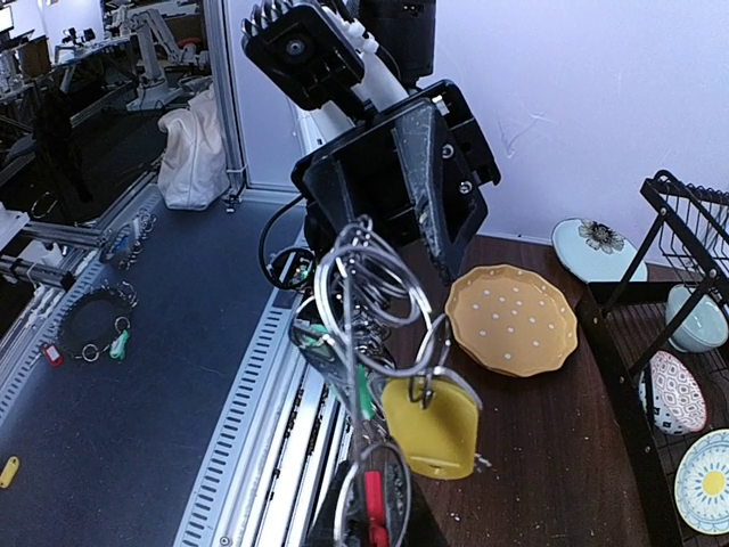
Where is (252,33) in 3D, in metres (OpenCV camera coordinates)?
(-0.046, -0.093, 0.128)

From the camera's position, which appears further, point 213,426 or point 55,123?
point 55,123

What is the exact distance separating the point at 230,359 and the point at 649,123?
2.517 ft

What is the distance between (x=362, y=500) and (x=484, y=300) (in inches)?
19.55

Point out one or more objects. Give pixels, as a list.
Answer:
- red clip [370,501]
- yellow tag [433,429]

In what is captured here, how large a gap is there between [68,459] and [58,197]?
6.697ft

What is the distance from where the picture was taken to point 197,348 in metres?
0.474

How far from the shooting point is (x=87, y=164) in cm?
235.2

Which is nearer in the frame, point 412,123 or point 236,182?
point 412,123

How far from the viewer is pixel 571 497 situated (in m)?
0.342

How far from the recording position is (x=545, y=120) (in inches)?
22.46

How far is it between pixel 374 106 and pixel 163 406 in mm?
422

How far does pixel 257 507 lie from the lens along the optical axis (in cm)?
33.8

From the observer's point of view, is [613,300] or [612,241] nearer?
[613,300]

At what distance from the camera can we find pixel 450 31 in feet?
1.653

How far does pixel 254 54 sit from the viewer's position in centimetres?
13.4

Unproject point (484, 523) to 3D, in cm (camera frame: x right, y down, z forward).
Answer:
(11.9, 26.3, 33.1)

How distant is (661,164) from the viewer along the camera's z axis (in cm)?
56.3
